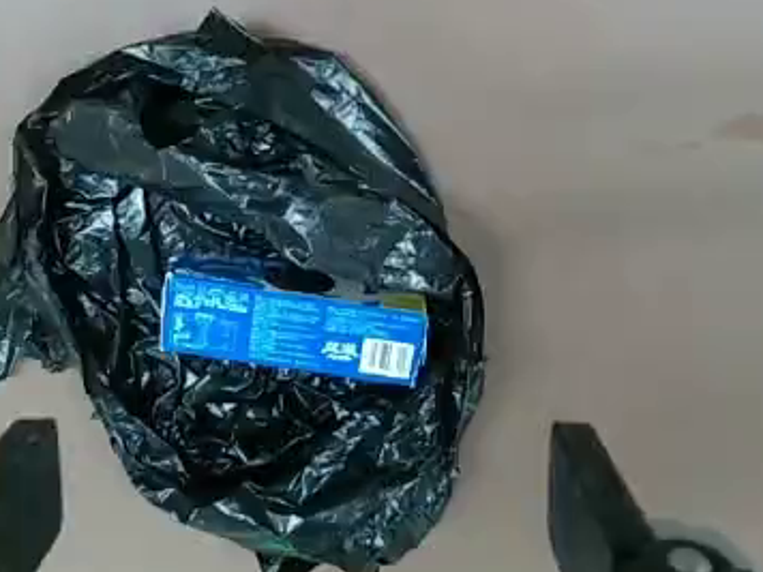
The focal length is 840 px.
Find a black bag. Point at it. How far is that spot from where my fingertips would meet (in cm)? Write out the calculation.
Where the fingertips would meet: pixel (309, 435), depth ~ 15.6 cm
Black bag: pixel (217, 142), depth ~ 50.7 cm
Ahead = object depth - fingertip depth = 50.7 - 15.6 = 35.1 cm
Right of the fingertips ~ -7.4 cm
Down from the fingertips ~ -6.5 cm
Total distance = sqrt(ahead**2 + right**2 + down**2) = sqrt(35.1**2 + (-7.4)**2 + (-6.5)**2) = 36.5 cm
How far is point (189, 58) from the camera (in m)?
0.518
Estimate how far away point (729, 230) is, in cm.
60.5
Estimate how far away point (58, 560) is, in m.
0.663
